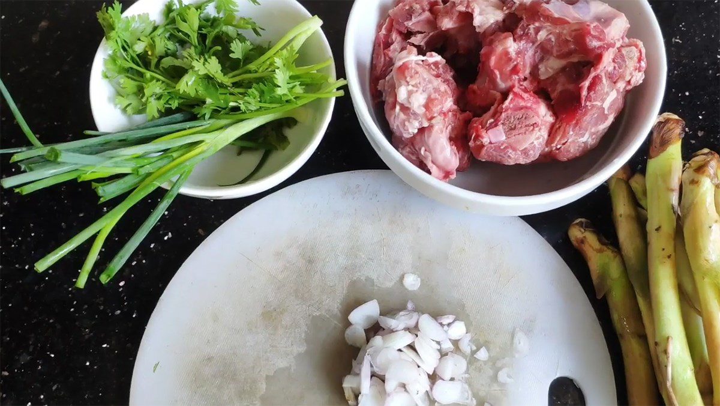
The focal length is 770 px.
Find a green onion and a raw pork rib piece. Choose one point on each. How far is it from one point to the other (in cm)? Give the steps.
Green onion: pixel (143, 230), depth ≈ 49.5 cm
Raw pork rib piece: pixel (426, 114), depth ≈ 47.6 cm
Difference in the image plane ≈ 19.4 cm
Depth difference = 49.5 - 47.6 = 1.9 cm
Total distance = sqrt(difference in the image plane^2 + depth difference^2) = sqrt(19.4^2 + 1.9^2) = 19.5 cm
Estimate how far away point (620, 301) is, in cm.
55.6
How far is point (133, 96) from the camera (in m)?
0.538
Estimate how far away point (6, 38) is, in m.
0.641
